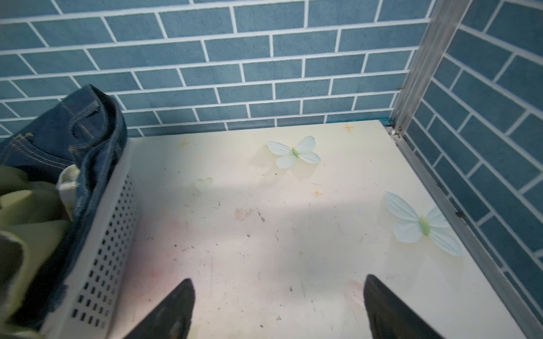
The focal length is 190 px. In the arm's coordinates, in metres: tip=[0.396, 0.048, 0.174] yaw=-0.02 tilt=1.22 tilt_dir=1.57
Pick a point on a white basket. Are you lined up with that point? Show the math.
White basket: pixel (80, 319)
Where the gripper would land if lowered straight down: (284, 332)
Offset right in the image ≈ -0.183 m
Offset up in the image ≈ 0.005 m
Image right, in the arm's axes = (cos(yaw), sin(yaw)) = (cos(-0.02), sin(-0.02)) = (1.000, -0.020)
Image up, in the arm's axes = (-sin(yaw), cos(yaw)) = (0.020, 1.000)
Move = offset right · image right + offset up · image up = -0.183 · (1.000, -0.020) + 0.005 · (0.020, 1.000) = (-0.183, 0.009) m
Goal = tip + move = (0.396, 0.048) + (-0.183, 0.009) = (0.213, 0.057) m
Length of the move = √((-0.183)² + 0.009²) = 0.183 m
Lined up (within 0.02 m)? 0.183 ≥ 0.02, so no
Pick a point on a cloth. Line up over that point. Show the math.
Cloth: pixel (78, 134)
Where the gripper would land if lowered straight down: (284, 332)
Offset right in the image ≈ -0.267 m
Offset up in the image ≈ 0.193 m
Image right, in the arm's axes = (cos(yaw), sin(yaw)) = (cos(-0.02), sin(-0.02)) = (1.000, -0.020)
Image up, in the arm's axes = (-sin(yaw), cos(yaw)) = (0.020, 1.000)
Move = offset right · image right + offset up · image up = -0.267 · (1.000, -0.020) + 0.193 · (0.020, 1.000) = (-0.263, 0.198) m
Goal = tip + move = (0.396, 0.048) + (-0.263, 0.198) = (0.133, 0.246) m
Length of the move = √((-0.263)² + 0.198²) = 0.329 m
Lined up before the move (within 0.02 m)? 0.329 ≥ 0.02, so no
